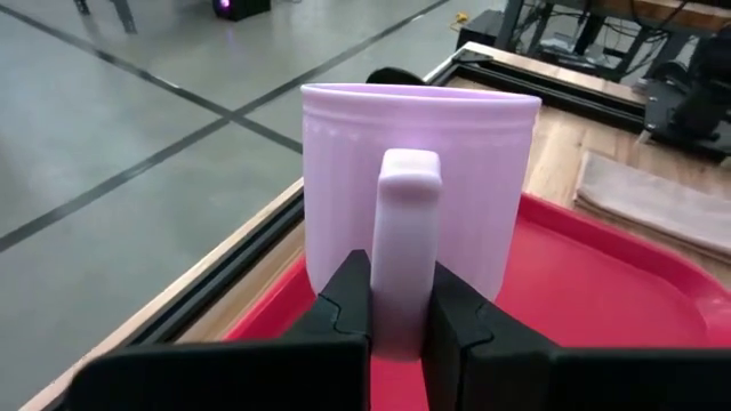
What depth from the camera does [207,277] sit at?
0.325m

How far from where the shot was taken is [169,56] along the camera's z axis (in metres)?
2.755

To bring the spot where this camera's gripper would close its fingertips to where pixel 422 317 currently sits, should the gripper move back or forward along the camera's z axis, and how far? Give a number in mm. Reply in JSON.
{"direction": "back", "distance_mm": 27}

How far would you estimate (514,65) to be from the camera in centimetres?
70.2

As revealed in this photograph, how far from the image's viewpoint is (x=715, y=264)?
0.397 m

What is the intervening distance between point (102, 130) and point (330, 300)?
248.9cm

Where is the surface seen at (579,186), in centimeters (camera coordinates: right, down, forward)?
(25.9, -2.7, 44.9)

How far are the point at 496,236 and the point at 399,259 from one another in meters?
0.058

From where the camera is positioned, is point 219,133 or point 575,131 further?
point 219,133

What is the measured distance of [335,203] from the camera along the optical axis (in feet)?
0.382

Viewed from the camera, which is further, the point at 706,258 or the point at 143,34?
the point at 143,34

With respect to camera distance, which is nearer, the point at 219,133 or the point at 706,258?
the point at 706,258

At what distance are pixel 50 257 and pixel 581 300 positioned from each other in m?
1.787

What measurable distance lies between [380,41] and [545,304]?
333.3 centimetres

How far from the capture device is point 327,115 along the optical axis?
0.356 feet

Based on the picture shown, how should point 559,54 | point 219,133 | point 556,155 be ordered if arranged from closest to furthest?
point 556,155, point 219,133, point 559,54

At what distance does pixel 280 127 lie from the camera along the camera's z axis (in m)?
2.174

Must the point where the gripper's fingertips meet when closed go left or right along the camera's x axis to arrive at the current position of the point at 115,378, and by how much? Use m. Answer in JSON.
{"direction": "left", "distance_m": 0.034}

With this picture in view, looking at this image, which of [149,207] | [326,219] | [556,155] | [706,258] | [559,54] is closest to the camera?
[326,219]

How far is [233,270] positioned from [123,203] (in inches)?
63.97

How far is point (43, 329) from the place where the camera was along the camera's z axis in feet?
3.962

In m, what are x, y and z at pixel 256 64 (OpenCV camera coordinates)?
(-0.840, -1.089, 2.779)

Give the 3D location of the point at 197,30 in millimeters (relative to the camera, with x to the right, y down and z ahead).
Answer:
(-1468, -1536, 3152)

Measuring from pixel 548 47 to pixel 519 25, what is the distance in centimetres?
115.5

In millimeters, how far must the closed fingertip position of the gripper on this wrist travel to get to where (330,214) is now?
30

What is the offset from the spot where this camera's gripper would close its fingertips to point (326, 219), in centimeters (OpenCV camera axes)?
(-2.4, -1.6, 1.2)

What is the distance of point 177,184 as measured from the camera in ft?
5.754
